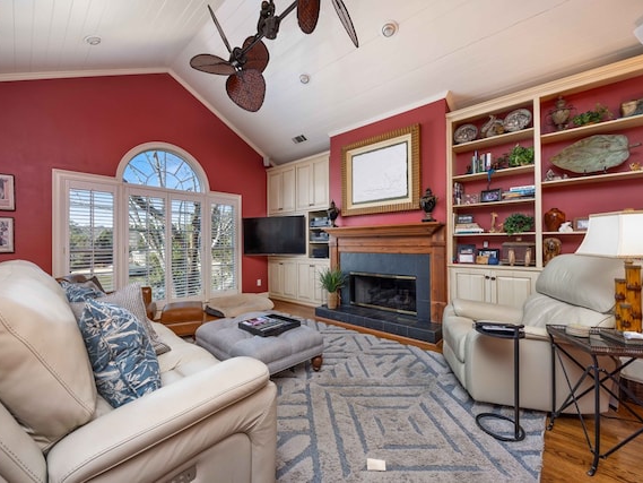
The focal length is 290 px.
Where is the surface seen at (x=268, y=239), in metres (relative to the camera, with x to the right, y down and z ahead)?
(-0.99, -0.04, 5.26)

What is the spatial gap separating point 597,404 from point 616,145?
2613 millimetres

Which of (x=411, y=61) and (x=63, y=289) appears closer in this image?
(x=63, y=289)

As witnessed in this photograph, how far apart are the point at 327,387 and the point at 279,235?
10.8 ft

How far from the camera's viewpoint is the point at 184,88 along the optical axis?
464cm

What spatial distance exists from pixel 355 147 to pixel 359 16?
5.24 feet

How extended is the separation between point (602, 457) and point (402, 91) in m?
3.68

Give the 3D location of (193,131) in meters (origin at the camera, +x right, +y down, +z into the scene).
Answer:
(-2.15, -1.84, 4.75)

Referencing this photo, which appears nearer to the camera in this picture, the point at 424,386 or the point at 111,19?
the point at 424,386

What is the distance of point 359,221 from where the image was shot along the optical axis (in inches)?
170

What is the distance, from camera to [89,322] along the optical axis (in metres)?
1.08

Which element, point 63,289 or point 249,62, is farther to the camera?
point 249,62

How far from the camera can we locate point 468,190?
3.76 meters

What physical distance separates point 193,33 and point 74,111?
1.84 meters

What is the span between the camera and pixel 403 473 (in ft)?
4.70

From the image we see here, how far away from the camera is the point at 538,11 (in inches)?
103

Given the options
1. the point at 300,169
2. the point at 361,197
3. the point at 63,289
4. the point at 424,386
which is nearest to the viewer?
the point at 63,289

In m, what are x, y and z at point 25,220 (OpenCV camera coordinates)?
(-3.50, -0.25, 3.26)

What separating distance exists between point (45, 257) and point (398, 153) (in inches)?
182

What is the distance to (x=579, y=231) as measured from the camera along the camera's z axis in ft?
9.46

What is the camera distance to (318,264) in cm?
498

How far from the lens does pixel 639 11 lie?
248 centimetres

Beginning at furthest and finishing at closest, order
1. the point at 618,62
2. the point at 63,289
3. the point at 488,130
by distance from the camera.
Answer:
the point at 488,130 > the point at 618,62 > the point at 63,289
